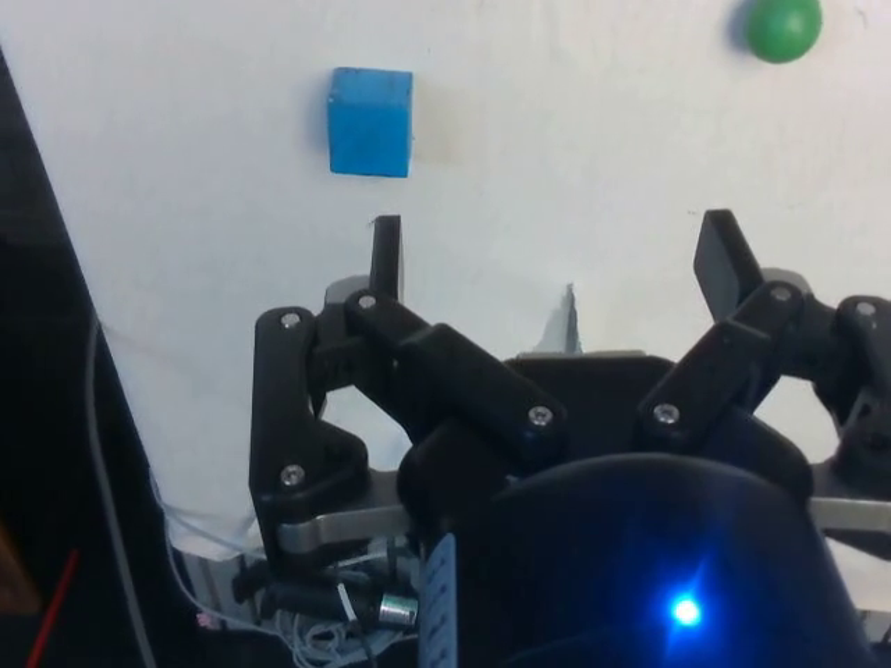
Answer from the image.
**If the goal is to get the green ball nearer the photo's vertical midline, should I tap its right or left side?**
Right.

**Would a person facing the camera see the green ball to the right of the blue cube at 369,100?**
No.

